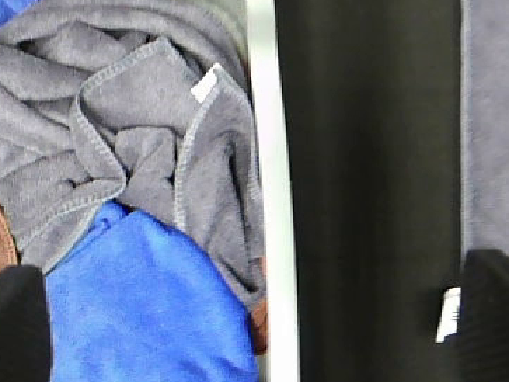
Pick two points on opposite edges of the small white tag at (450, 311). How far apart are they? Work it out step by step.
Real span ≈ 3.0 cm
Endpoints: (445, 339), (455, 288)
Span in pixels = √((455 - 445)² + (339 - 288)²) = 52 px
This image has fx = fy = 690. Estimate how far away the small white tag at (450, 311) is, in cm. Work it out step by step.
Depth = focal length · real span / span in pixels = 690 · 3.0 / 52 = 39.8 cm
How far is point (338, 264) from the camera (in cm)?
41.8
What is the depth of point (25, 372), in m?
0.108
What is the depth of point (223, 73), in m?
0.374
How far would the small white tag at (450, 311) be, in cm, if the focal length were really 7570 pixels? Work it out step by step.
Depth = focal length · real span / span in pixels = 7570 · 3.0 / 52 = 436.7 cm
